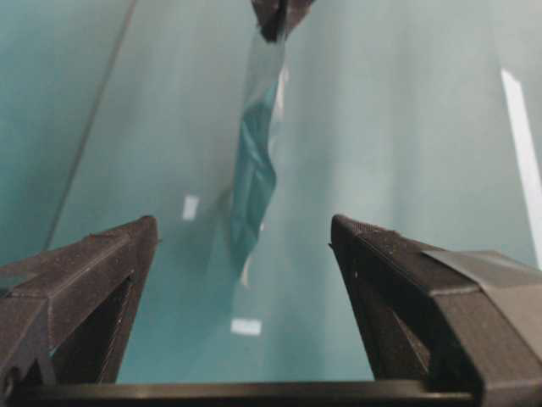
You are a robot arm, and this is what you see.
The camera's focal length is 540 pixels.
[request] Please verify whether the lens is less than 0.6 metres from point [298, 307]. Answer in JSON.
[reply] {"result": true}
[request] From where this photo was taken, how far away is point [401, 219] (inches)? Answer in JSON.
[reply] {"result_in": 15}
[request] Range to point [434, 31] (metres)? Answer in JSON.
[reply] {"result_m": 0.50}
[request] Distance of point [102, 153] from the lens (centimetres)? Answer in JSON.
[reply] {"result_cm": 39}
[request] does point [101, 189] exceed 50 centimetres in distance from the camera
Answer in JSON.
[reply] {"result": false}
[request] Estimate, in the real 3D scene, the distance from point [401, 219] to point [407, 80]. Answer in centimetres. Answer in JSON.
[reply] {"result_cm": 14}
